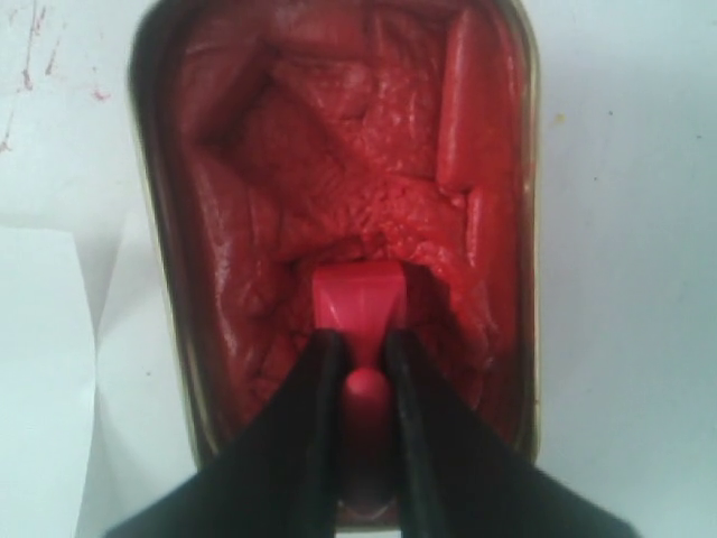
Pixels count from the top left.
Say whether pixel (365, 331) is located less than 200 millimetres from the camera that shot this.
yes
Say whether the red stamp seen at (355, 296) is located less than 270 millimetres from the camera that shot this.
yes
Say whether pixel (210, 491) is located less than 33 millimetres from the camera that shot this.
no
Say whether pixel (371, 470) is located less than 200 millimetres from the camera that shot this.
yes
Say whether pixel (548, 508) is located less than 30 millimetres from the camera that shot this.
no
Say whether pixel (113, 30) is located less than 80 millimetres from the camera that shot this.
no
